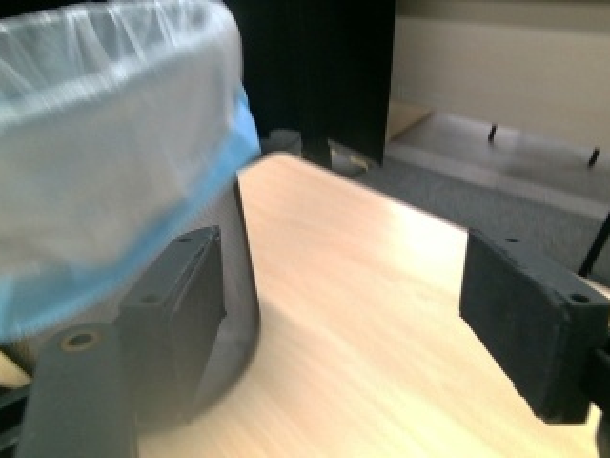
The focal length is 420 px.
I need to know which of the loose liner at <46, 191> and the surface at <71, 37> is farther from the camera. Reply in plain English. The surface at <71, 37> lies farther out.
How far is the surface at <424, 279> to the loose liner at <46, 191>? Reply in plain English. Close to 35.0 cm.
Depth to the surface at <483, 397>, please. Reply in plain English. Roughly 32.2 cm.
